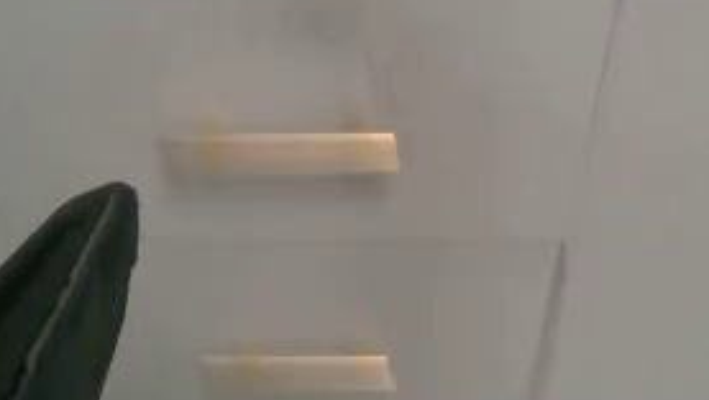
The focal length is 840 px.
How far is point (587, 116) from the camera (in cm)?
55.2
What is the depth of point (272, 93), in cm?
52.7
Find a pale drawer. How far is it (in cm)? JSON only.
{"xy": [280, 329], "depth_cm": 68.6}
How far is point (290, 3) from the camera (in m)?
0.48
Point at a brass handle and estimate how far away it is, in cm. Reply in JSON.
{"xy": [246, 375], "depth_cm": 72.8}
